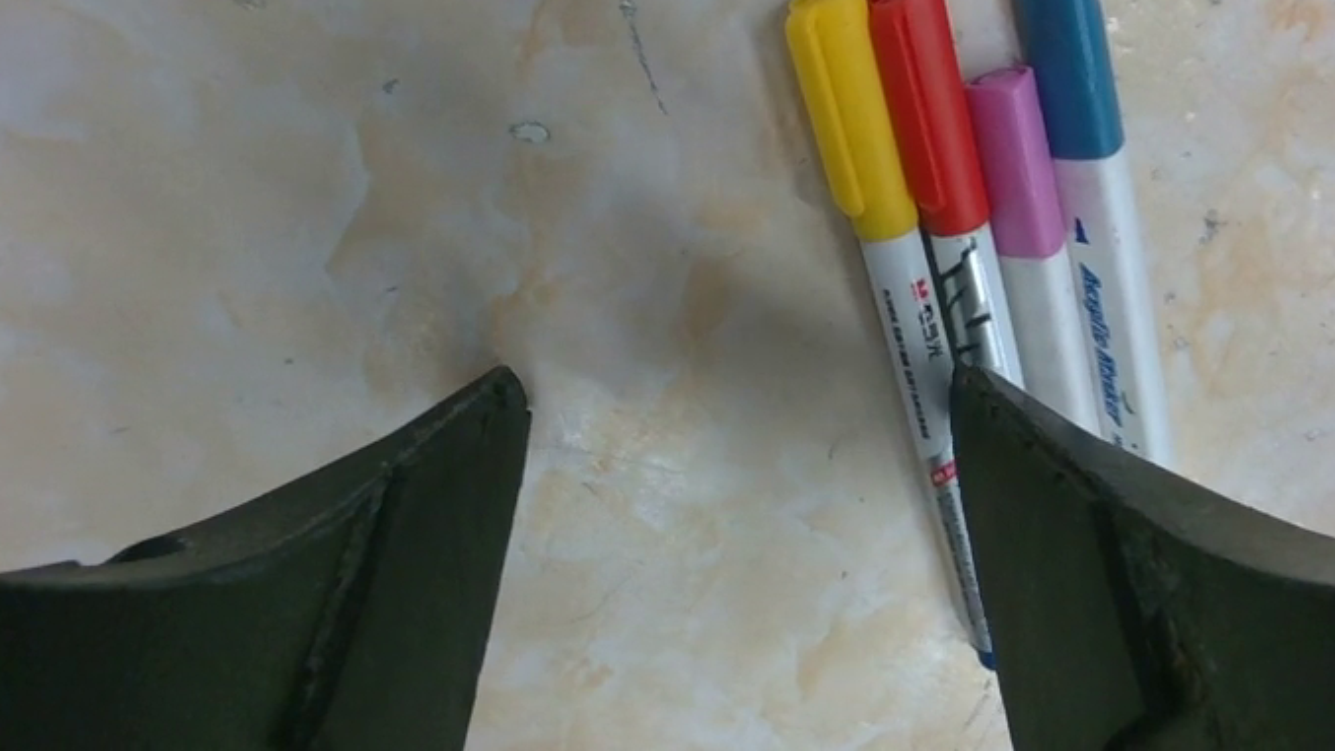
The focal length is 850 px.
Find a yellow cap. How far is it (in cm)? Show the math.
Location: (831, 46)
Opposite edges: (812, 117), (885, 100)
Size in pixels = √((885 - 812)² + (117 - 100)²) = 75 px
Real size ≈ 1.1 cm
Depth = focal length · real size / size in pixels = 850 · 1.1 / 75 = 12.5 cm
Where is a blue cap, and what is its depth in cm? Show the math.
Location: (1057, 0)
Opposite edges: (1034, 69), (1109, 54)
Size in pixels = √((1109 - 1034)² + (69 - 54)²) = 76 px
Real size ≈ 1.1 cm
Depth = focal length · real size / size in pixels = 850 · 1.1 / 76 = 12.3 cm
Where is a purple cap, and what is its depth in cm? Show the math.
Location: (1016, 164)
Opposite edges: (998, 70), (1034, 257)
Size in pixels = √((1034 - 998)² + (257 - 70)²) = 190 px
Real size ≈ 3.1 cm
Depth = focal length · real size / size in pixels = 850 · 3.1 / 190 = 13.9 cm
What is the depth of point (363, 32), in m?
0.130
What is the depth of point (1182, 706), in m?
0.070
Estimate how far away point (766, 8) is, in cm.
13.5
